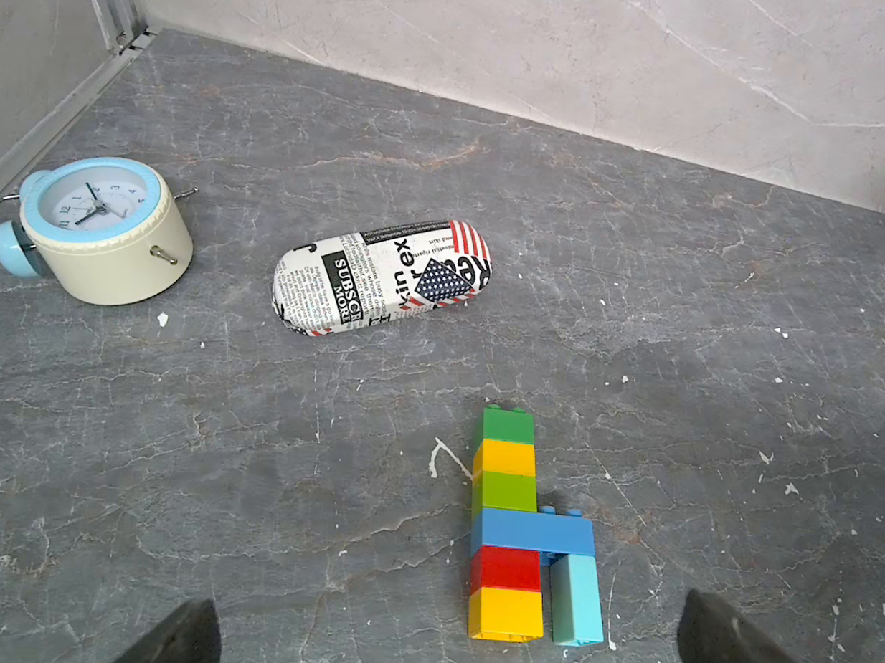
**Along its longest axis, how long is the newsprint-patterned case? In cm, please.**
approximately 16.0 cm

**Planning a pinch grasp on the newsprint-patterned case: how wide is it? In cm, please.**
approximately 6.0 cm

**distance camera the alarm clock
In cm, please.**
approximately 28.6 cm

